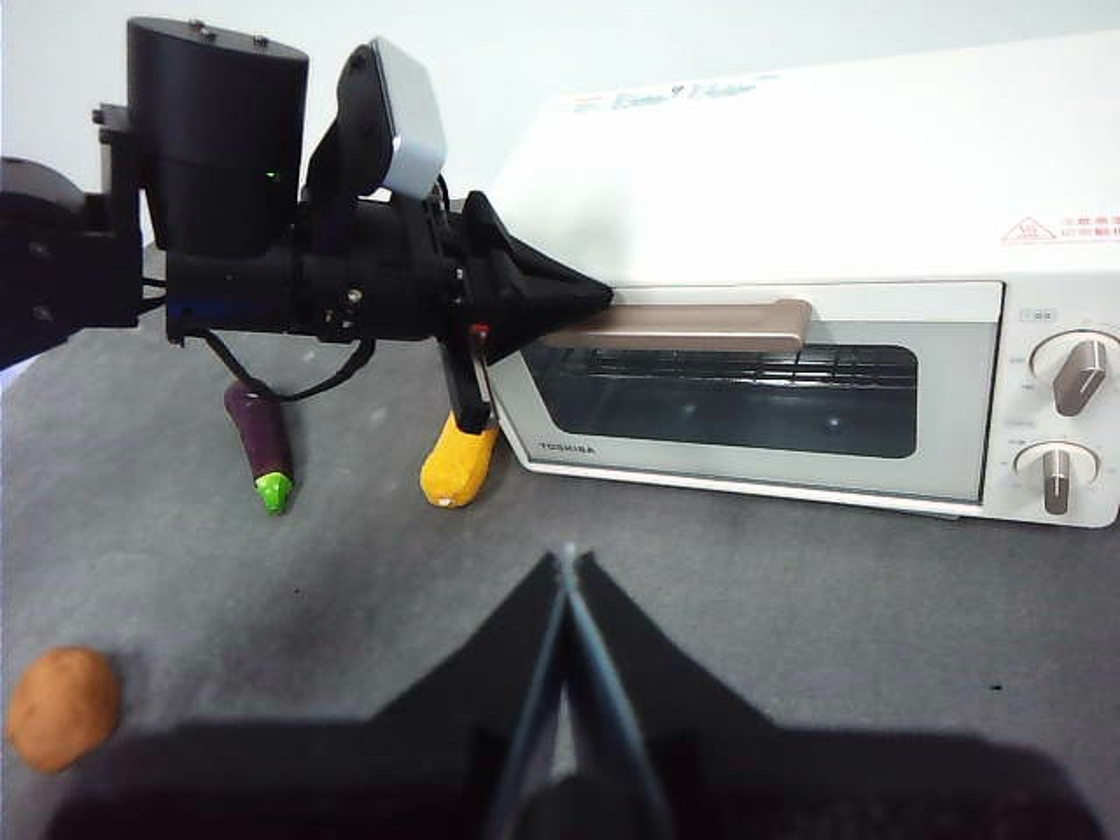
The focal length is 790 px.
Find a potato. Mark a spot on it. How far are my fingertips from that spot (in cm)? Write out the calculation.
Where the fingertips would meet: at (573, 569), depth ≈ 13.4 cm
Potato: at (67, 707), depth ≈ 50.9 cm
Forward = object depth - fingertip depth = 50.9 - 13.4 = 37.5 cm
Right of the fingertips ≈ -32.6 cm
Down from the fingertips ≈ 16.1 cm
Total distance = √(forward² + right² + down²) = √(37.5² + (-32.6)² + 16.1²) = 52.2 cm
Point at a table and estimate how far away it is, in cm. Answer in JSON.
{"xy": [840, 615], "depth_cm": 46.0}
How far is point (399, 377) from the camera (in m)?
0.722
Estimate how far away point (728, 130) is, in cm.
46.5
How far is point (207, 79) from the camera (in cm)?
27.7
